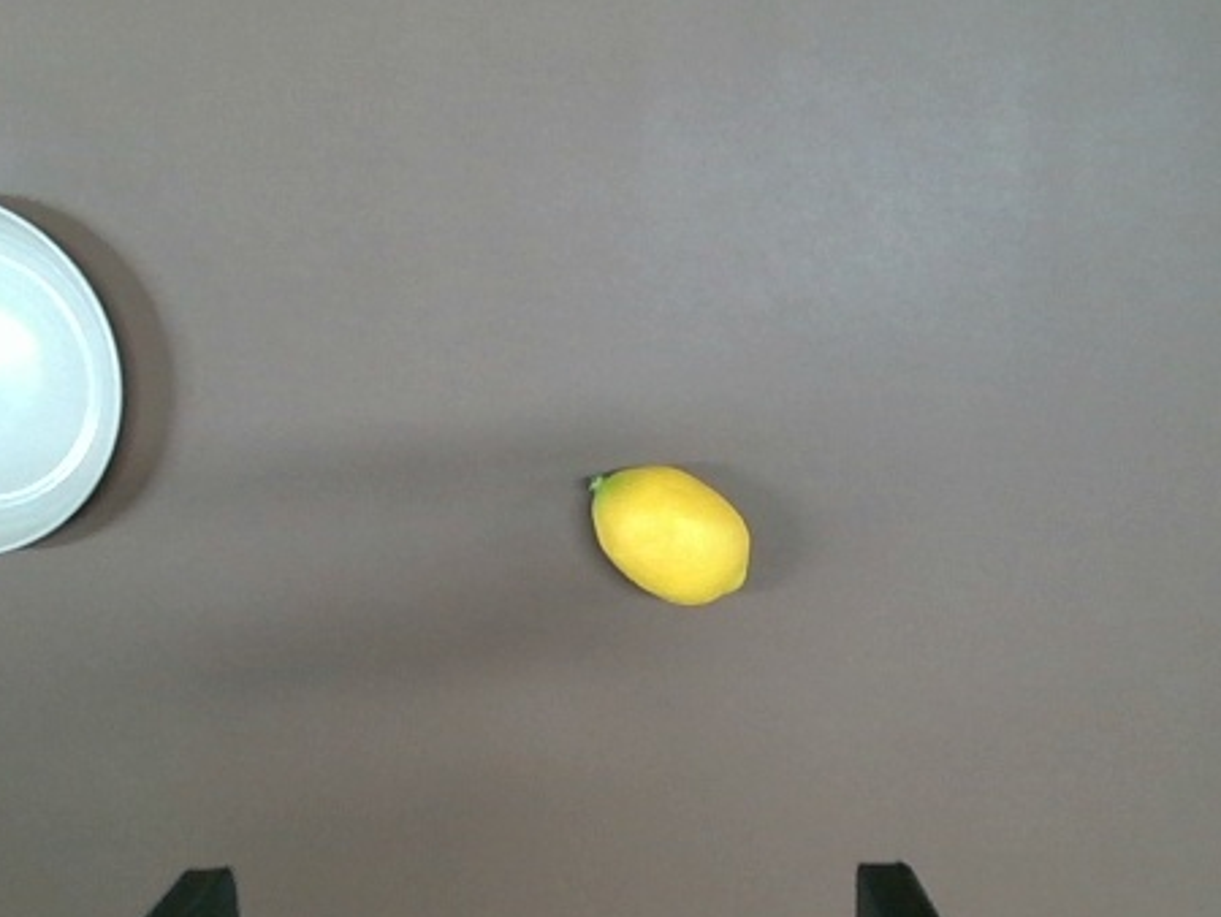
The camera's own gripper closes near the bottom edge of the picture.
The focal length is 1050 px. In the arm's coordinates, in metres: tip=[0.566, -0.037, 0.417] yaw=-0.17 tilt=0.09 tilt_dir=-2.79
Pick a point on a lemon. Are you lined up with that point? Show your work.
Lemon: pixel (671, 533)
Where the gripper would land: (650, 498)
Error right in the picture ≈ 0.011 m
Error up in the picture ≈ -0.017 m
Picture right, in the arm's axes = (cos(yaw), sin(yaw)) = (cos(-0.17), sin(-0.17)) = (0.986, -0.169)
Picture up, in the arm's axes = (-sin(yaw), cos(yaw)) = (0.169, 0.986)
Move = error right × picture right + error up × picture up = 0.011 × (0.986, -0.169) + (-0.017) × (0.169, 0.986) = (0.008, -0.019) m
Goal = tip + move = (0.566, -0.037) + (0.008, -0.019) = (0.574, -0.056) m
Distance to move = √(0.008² + (-0.019)²) = 0.021 m
Lined up (within 0.02 m)? 0.021 ≥ 0.02, so no
